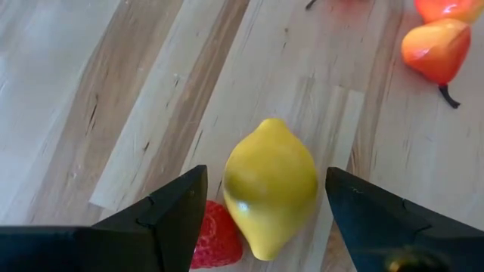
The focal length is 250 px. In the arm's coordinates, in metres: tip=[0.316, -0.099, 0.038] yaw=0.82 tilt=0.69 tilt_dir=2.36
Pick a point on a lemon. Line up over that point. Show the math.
Lemon: at (270, 187)
Where the gripper would land: (266, 180)
Gap right in the picture ≈ 0.001 m
Gap up in the picture ≈ -0.005 m
Picture right, in the arm's axes = (cos(yaw), sin(yaw)) = (cos(0.82), sin(0.82)) = (0.682, 0.731)
Picture up, in the arm's axes = (-sin(yaw), cos(yaw)) = (-0.731, 0.682)
Move = gap right · picture right + gap up · picture up = 0.001 · (0.682, 0.731) + (-0.005) · (-0.731, 0.682) = (0.004, -0.003) m
Goal = tip + move = (0.316, -0.099) + (0.004, -0.003) = (0.320, -0.102) m
Distance to move = √(0.004² + (-0.003)²) = 0.005 m
Already lined up (within 0.02 m)? 0.005 < 0.02, so yes
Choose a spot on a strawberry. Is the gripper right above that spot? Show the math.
Strawberry: at (217, 234)
Where the gripper would land: (266, 180)
Gap right in the picture ≈ -0.021 m
Gap up in the picture ≈ -0.023 m
Picture right, in the arm's axes = (cos(yaw), sin(yaw)) = (cos(0.82), sin(0.82)) = (0.682, 0.731)
Picture up, in the arm's axes = (-sin(yaw), cos(yaw)) = (-0.731, 0.682)
Move = gap right · picture right + gap up · picture up = -0.021 · (0.682, 0.731) + (-0.023) · (-0.731, 0.682) = (0.002, -0.031) m
Goal = tip + move = (0.316, -0.099) + (0.002, -0.031) = (0.318, -0.130) m
Distance to move = √(0.002² + (-0.031)²) = 0.031 m
Lined up (within 0.02 m)? 0.031 ≥ 0.02, so no
